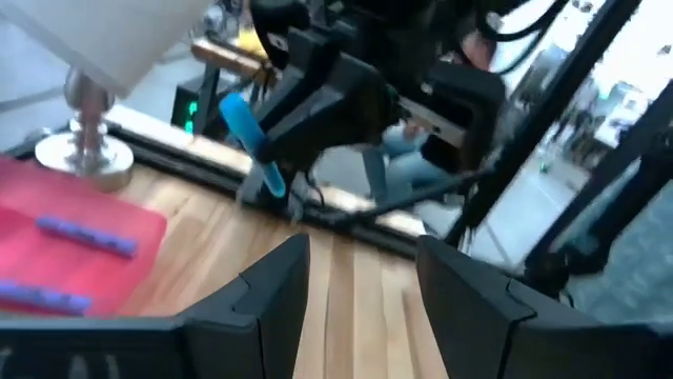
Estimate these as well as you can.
Question: Along the viewing direction, how far away is the marker near (252,142)?
Answer: About 183 mm

Question: How far must the end effector travel sideways and vertically to aim directly at the marker near (252,142)?
Answer: 56 mm to the left / 18 mm up

